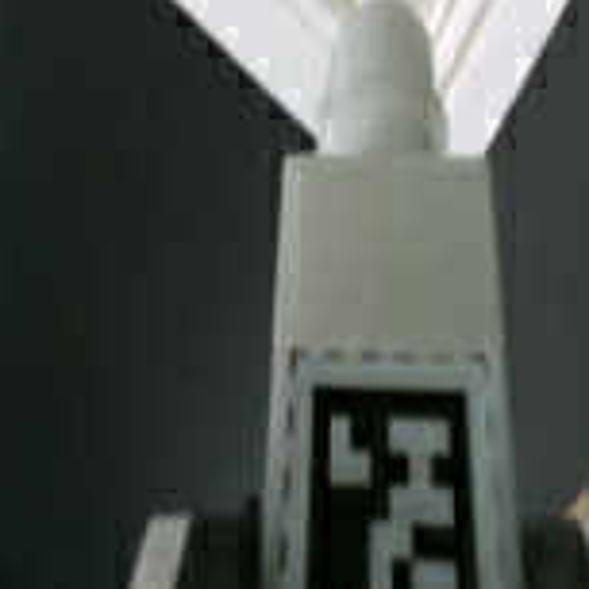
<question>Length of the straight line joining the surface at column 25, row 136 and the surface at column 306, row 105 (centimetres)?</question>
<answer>13.1 centimetres</answer>
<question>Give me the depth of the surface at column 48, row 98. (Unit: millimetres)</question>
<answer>265 millimetres</answer>
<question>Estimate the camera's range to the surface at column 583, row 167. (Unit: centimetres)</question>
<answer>25.6 centimetres</answer>
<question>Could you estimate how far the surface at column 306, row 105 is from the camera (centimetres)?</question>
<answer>22.3 centimetres</answer>
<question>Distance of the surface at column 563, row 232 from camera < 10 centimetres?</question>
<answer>no</answer>
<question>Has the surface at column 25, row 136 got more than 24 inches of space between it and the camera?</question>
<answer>no</answer>
